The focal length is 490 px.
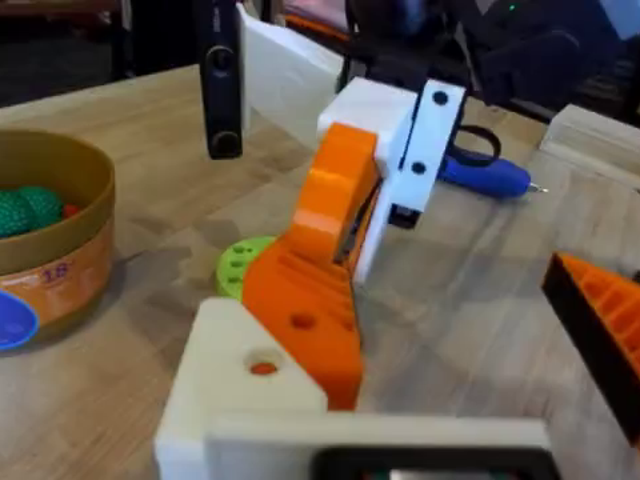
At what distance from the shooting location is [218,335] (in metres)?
0.109

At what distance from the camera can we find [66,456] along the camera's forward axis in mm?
276

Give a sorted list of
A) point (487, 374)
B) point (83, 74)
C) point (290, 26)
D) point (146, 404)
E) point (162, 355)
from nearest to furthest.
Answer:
point (146, 404)
point (162, 355)
point (487, 374)
point (290, 26)
point (83, 74)

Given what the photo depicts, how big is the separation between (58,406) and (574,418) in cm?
35.7

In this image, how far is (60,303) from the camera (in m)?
0.315

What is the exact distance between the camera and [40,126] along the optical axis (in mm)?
576

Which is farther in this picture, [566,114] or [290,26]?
[290,26]

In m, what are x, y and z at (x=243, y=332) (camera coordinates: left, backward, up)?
(0.017, -0.110, -0.021)

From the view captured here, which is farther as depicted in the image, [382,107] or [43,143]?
[43,143]

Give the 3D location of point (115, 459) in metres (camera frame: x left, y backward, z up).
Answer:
(0.118, -0.280, -0.126)

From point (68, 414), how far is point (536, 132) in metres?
0.807

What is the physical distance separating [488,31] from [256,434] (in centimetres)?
25.0

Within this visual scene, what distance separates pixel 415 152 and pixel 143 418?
0.751ft

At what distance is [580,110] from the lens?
796 mm

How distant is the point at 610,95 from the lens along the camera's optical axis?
161.1cm

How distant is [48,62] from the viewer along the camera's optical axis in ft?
8.735

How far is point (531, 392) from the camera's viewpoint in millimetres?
371

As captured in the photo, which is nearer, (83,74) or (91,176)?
(91,176)

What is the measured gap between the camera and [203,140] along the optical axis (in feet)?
2.000

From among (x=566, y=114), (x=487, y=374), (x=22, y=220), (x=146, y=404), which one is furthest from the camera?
(x=566, y=114)

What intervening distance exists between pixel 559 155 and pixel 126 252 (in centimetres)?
66.1

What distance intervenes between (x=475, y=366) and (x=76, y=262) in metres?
0.300

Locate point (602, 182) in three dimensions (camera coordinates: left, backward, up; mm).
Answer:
(-416, -714, 86)
